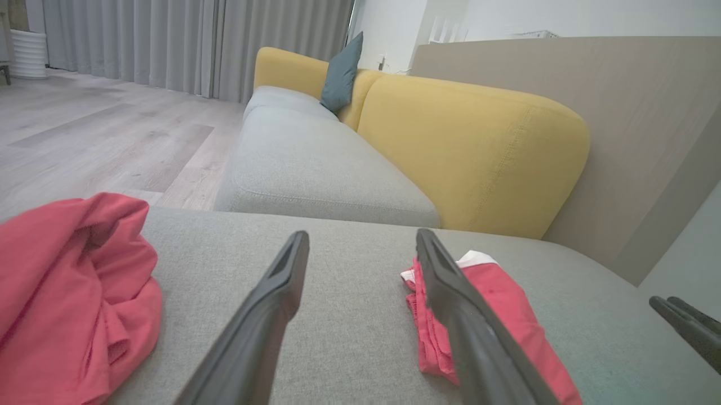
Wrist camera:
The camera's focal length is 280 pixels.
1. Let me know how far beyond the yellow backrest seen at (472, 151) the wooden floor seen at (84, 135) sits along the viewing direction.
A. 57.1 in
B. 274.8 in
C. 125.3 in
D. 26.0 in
D.
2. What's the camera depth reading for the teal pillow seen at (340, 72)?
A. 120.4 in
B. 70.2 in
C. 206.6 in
B.
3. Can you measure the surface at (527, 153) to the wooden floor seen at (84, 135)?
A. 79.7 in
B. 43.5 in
A.
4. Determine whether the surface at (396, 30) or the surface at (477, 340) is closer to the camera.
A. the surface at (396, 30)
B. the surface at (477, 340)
B.
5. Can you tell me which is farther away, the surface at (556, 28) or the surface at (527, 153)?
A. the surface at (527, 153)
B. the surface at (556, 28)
B.
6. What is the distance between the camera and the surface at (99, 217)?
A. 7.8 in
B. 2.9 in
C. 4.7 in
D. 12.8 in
A.
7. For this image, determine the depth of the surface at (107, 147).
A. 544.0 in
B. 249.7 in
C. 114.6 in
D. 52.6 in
D.
